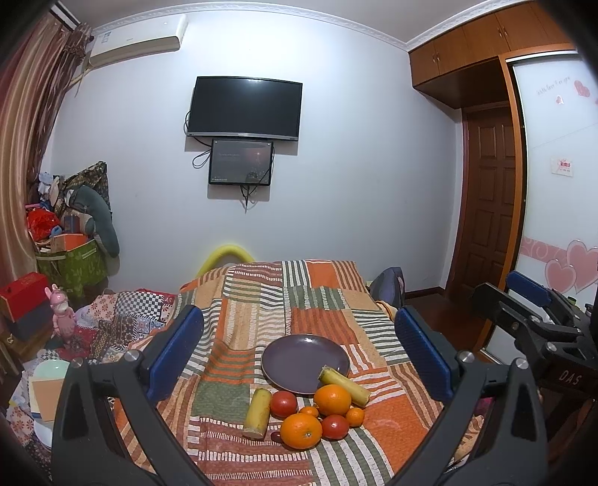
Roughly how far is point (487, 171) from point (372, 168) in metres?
1.20

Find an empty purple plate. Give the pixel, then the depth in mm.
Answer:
(299,358), 483 mm

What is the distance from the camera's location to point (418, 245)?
1.96 meters

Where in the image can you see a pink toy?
(61, 317)

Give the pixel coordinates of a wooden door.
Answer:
(486, 209)

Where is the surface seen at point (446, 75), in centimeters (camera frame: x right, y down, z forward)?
(116.4, -132.1, 118.3)

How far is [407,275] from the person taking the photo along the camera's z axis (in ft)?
6.58

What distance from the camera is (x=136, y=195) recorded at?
1267 millimetres

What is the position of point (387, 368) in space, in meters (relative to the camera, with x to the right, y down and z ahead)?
(0.202, 0.294, 0.443)

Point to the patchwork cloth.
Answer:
(321,299)

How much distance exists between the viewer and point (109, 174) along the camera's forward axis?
3.824 ft

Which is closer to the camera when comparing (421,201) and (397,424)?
(397,424)

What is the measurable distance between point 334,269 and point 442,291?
1.91 meters

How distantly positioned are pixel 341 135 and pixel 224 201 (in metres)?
0.96

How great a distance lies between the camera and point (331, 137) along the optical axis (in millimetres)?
1532

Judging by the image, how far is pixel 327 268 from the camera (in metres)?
0.95

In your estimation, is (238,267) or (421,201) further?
(421,201)

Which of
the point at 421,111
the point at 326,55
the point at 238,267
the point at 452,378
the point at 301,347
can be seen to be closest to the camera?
the point at 452,378

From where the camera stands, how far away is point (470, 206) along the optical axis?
1.79 meters

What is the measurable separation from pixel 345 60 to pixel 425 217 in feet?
5.11

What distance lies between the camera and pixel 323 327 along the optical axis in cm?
61.7
